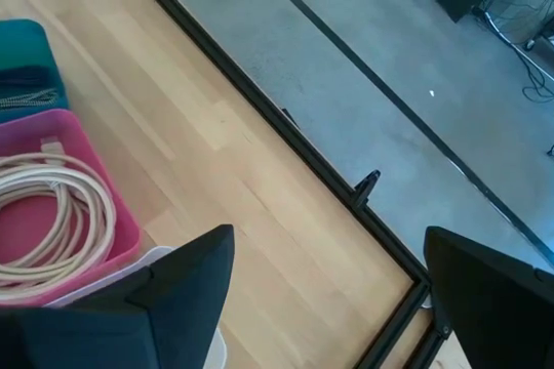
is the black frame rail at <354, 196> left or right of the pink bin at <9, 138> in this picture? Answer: right
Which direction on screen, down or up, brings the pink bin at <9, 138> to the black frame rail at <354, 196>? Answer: down
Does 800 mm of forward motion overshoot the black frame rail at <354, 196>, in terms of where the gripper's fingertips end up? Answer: yep
